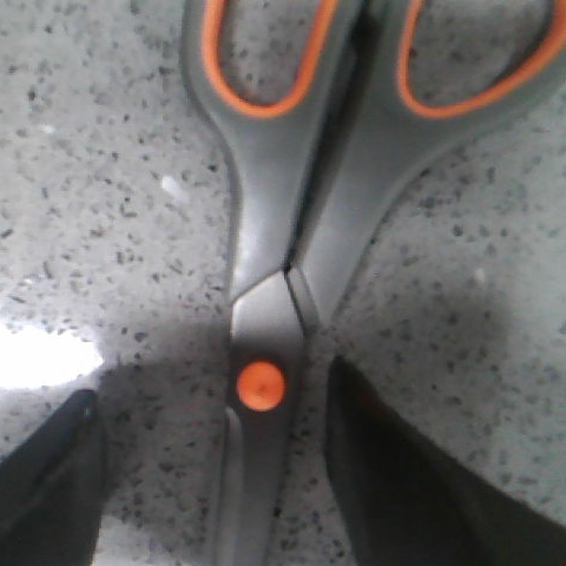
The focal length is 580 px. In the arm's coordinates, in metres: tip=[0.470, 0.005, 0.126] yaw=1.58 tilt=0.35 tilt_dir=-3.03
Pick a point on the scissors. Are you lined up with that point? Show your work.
Scissors: pixel (303, 224)
Going straight down, the gripper lands at: (223, 416)
Offset right in the image ≈ 0.017 m
Offset up in the image ≈ 0.041 m
Image right, in the arm's axes = (cos(yaw), sin(yaw)) = (cos(1.58), sin(1.58)) = (-0.009, 1.000)
Image up, in the arm's axes = (-sin(yaw), cos(yaw)) = (-1.000, -0.009)
Move = offset right × image right + offset up × image up = 0.017 × (-0.009, 1.000) + 0.041 × (-1.000, -0.009) = (-0.041, 0.017) m
New position = tip + move = (0.470, 0.005) + (-0.041, 0.017) = (0.429, 0.022) m
Length of the move = √((-0.041)² + 0.017²) = 0.044 m
Lined up (within 0.02 m)? 0.044 ≥ 0.02, so no
